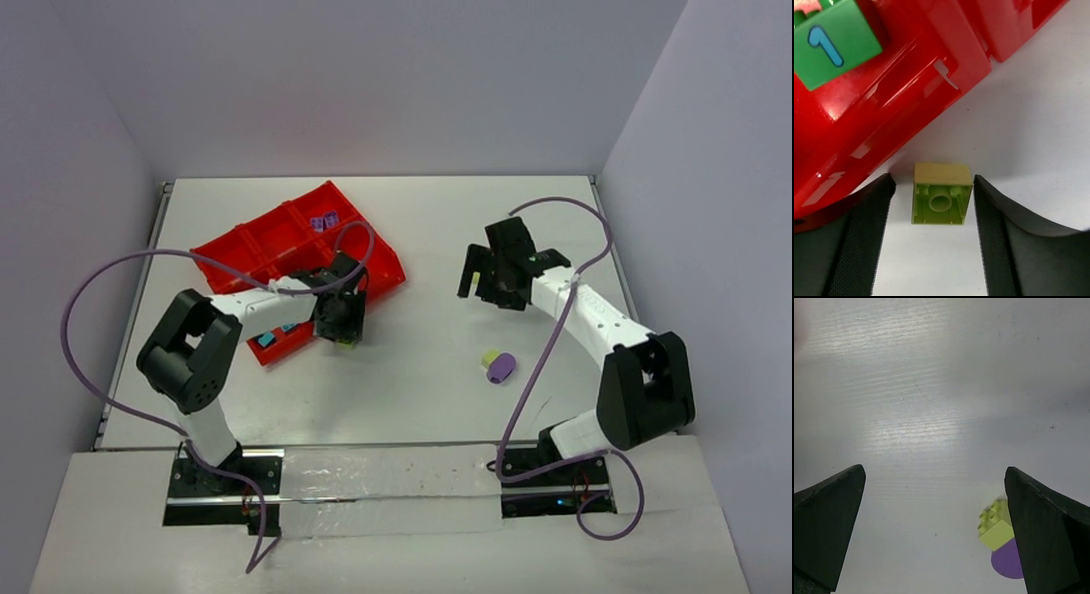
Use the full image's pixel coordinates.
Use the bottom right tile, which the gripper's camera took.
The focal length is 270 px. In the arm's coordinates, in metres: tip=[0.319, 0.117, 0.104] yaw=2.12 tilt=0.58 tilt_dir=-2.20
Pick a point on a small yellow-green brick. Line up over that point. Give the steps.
Small yellow-green brick: at (997, 528)
Going straight down, the gripper lands at: (963, 426)
Offset right in the picture ≈ 0.036 m
Offset up in the picture ≈ -0.082 m
Picture right, in the arm's axes = (cos(yaw), sin(yaw)) = (cos(2.12), sin(2.12)) = (-0.522, 0.853)
Picture up, in the arm's axes = (-sin(yaw), cos(yaw)) = (-0.853, -0.522)
Move = offset right × picture right + offset up × picture up = 0.036 × (-0.522, 0.853) + (-0.082) × (-0.853, -0.522) = (0.051, 0.074) m
Goal = tip + move = (0.319, 0.117) + (0.051, 0.074) = (0.370, 0.191) m
Distance to move = √(0.051² + 0.074²) = 0.090 m
Lined up already (within 0.02 m)? 0.090 ≥ 0.02, so no
